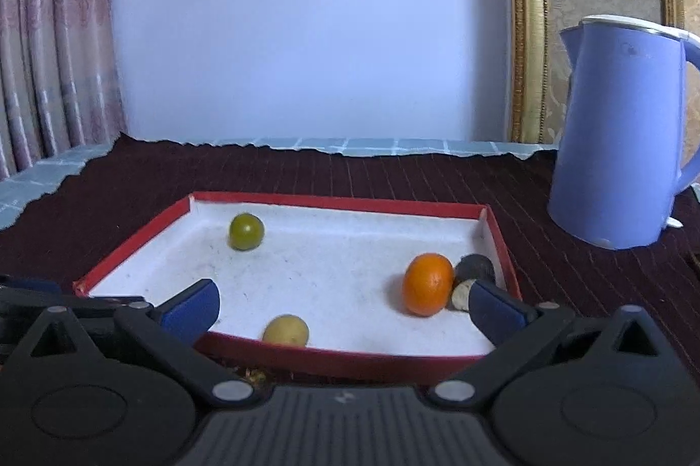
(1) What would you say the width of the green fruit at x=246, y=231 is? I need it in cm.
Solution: 3.5 cm
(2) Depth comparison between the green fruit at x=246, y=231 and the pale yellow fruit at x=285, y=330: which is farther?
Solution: The green fruit
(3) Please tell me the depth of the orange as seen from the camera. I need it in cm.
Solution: 23.7 cm
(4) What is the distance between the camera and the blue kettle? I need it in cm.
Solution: 28.4 cm
